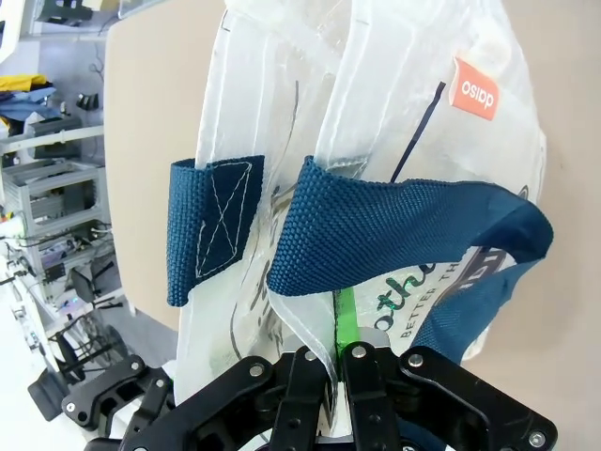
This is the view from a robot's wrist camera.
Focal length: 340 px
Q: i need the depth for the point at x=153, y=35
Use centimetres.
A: 44.8 centimetres
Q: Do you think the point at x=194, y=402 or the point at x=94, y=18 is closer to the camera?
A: The point at x=194, y=402
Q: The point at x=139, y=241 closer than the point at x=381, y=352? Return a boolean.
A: False
